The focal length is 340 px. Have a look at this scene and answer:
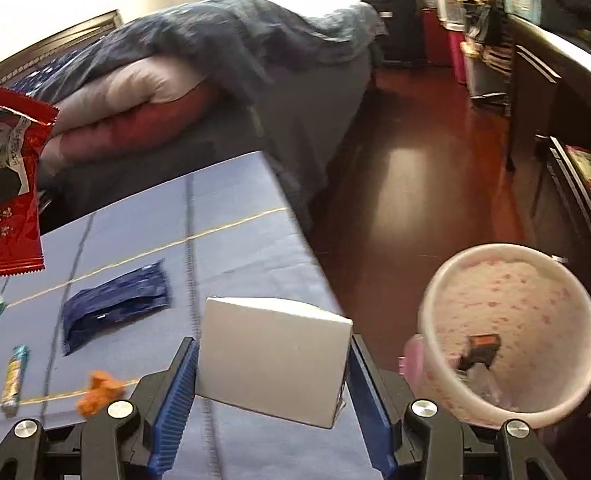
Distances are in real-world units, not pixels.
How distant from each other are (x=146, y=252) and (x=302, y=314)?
0.30m

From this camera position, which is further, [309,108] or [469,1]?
[469,1]

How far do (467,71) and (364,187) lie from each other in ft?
4.15

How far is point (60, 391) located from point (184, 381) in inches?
9.54

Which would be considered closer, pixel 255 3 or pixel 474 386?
pixel 474 386

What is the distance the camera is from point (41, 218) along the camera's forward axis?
717mm

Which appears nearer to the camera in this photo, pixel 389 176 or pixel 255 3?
pixel 255 3

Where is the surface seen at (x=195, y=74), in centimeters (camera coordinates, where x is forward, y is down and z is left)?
(48.3, -27.2, 15.8)

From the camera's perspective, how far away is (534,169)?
81.4 cm

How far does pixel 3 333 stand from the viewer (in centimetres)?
29.3

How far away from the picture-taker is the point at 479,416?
0.772 ft

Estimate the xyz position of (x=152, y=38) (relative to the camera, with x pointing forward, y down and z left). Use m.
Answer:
(0.442, -0.337, 0.225)

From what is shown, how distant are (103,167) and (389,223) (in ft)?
2.82

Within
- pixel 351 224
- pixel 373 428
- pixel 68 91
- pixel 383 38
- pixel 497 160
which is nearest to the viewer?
pixel 373 428

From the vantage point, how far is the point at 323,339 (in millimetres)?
99

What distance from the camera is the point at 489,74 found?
4.857 ft

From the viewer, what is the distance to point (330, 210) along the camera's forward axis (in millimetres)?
1162

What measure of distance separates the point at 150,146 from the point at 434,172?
3.554 ft

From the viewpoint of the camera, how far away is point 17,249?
5.58 inches

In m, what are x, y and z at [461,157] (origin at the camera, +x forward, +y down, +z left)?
(1.307, -0.365, -0.727)

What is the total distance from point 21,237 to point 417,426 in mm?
204

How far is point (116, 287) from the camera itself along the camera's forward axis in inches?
11.44

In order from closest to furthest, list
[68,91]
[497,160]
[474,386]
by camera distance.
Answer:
[474,386]
[68,91]
[497,160]
